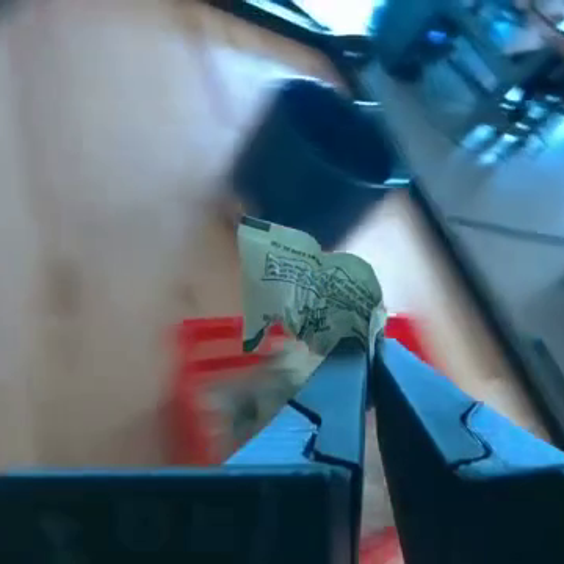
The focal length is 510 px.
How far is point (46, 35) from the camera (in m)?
0.353
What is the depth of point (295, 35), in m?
0.611
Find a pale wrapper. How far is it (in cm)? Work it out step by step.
Pixel: (310, 289)
Edges: (307, 346), (314, 239)
Apparent size = sqrt((314 - 307)^2 + (346 - 239)^2) = 107 px
Actual size: about 2.3 cm
Distance = focal length * actual size / apparent size = 510 * 2.3 / 107 = 11.0 cm
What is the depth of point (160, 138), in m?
0.357
